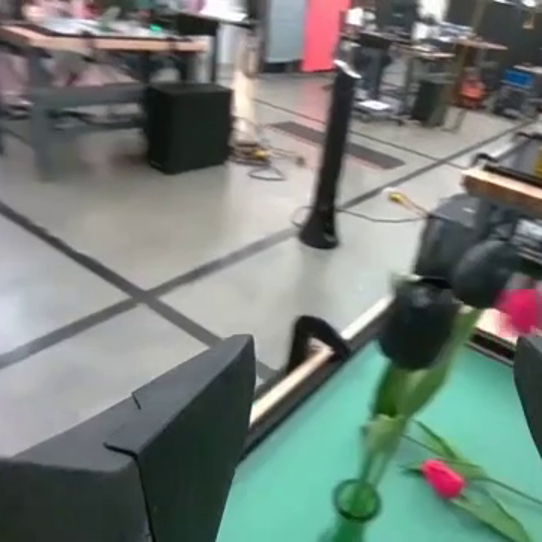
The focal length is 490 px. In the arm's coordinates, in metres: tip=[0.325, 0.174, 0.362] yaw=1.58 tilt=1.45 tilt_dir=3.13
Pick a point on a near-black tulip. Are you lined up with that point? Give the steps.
Near-black tulip: at (422, 310)
Spot straight below the gripper: below the image
Offset right in the image ≈ 0.030 m
Offset up in the image ≈ 0.097 m
Image right, in the arm's axes = (cos(yaw), sin(yaw)) = (cos(1.58), sin(1.58)) = (-0.009, 1.000)
Image up, in the arm's axes = (-sin(yaw), cos(yaw)) = (-1.000, -0.009)
Move = offset right × image right + offset up × image up = 0.030 × (-0.009, 1.000) + 0.097 × (-1.000, -0.009) = (-0.097, 0.029) m
Goal = tip + move = (0.325, 0.174) + (-0.097, 0.029) = (0.228, 0.203) m
Distance to move = √((-0.097)² + 0.029²) = 0.101 m
Lined up (within 0.02 m)? 0.101 ≥ 0.02, so no
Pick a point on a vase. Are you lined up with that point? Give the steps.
Vase: at (354, 494)
Spot straight below the gripper: below the image
Offset right in the image ≈ 0.031 m
Offset up in the image ≈ 0.160 m
Image right, in the arm's axes = (cos(yaw), sin(yaw)) = (cos(1.58), sin(1.58)) = (-0.009, 1.000)
Image up, in the arm's axes = (-sin(yaw), cos(yaw)) = (-1.000, -0.009)
Move = offset right × image right + offset up × image up = 0.031 × (-0.009, 1.000) + 0.160 × (-1.000, -0.009) = (-0.160, 0.030) m
Goal = tip + move = (0.325, 0.174) + (-0.160, 0.030) = (0.165, 0.204) m
Distance to move = √((-0.160)² + 0.030²) = 0.163 m
Lined up (within 0.02 m)? 0.163 ≥ 0.02, so no
